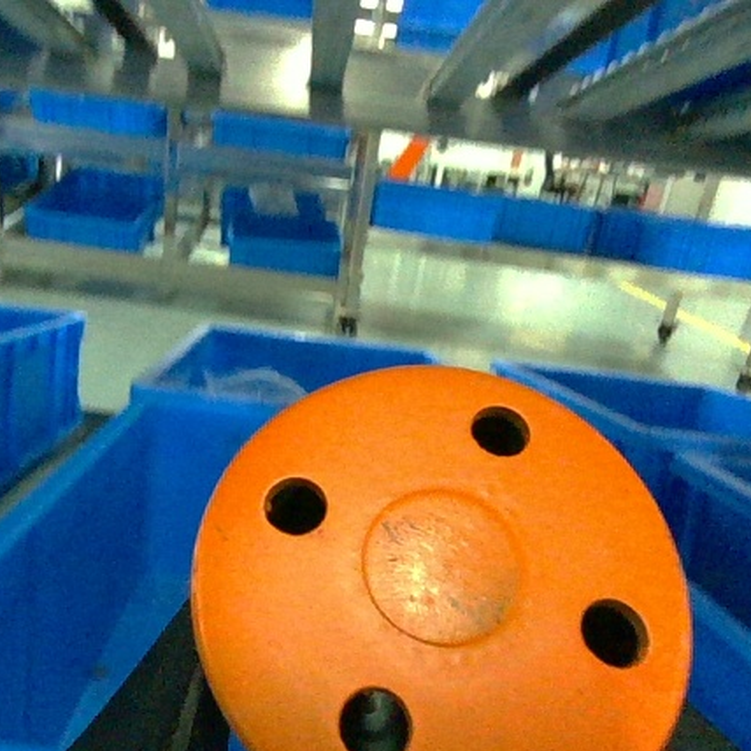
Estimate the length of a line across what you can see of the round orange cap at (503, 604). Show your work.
Actual size ≈ 4.6 cm
Endpoints: (193, 604), (686, 604)
Size in the image = 686 − 193 = 493 px
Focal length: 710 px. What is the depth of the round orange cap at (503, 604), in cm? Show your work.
Depth = focal length × actual size ÷ size in the image = 710 × 4.6 ÷ 493 = 6.6 cm
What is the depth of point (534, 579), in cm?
6.4
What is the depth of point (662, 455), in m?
0.612
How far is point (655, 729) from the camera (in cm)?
6.3
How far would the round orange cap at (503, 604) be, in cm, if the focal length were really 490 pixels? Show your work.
Depth = focal length × actual size ÷ size in the image = 490 × 4.6 ÷ 493 = 4.6 cm
